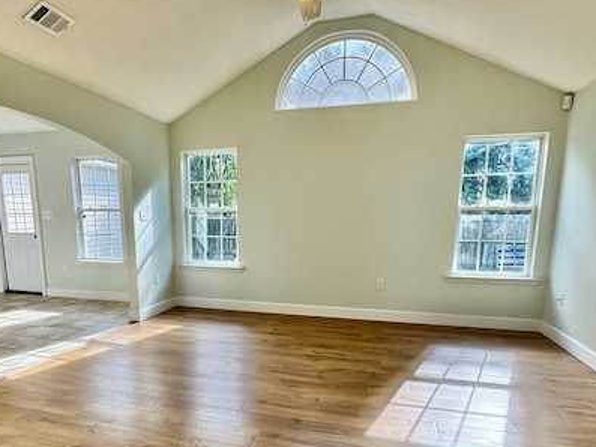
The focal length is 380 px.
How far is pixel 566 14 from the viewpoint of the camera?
9.98ft

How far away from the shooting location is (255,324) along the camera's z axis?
14.2 feet

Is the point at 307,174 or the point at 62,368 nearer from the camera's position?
the point at 62,368

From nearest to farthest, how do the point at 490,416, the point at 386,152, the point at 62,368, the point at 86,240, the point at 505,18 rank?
the point at 490,416, the point at 62,368, the point at 505,18, the point at 386,152, the point at 86,240

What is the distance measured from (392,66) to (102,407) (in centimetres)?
439

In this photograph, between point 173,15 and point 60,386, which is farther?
point 173,15

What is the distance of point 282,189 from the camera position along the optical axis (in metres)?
4.81

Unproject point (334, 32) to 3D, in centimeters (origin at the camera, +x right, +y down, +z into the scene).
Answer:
(37, -210, 472)

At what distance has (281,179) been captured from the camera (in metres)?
4.82

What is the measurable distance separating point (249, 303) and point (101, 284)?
94.8 inches

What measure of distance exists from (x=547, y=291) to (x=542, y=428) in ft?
7.57

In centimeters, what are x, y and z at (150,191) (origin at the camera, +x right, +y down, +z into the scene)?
(-185, -36, 467)

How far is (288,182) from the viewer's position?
480 centimetres

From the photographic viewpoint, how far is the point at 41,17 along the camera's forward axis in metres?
2.69

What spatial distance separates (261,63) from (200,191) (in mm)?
1737

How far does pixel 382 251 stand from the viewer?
15.0 feet

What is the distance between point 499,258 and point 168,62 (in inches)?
159

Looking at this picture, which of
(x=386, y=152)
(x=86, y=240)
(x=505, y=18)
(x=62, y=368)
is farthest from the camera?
(x=86, y=240)

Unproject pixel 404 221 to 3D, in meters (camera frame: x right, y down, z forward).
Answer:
(1.19, 0.02, 4.52)

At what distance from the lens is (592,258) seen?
11.4 ft

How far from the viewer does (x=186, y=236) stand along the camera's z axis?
5.17m

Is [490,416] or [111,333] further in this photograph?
[111,333]

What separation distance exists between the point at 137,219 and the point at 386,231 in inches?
116
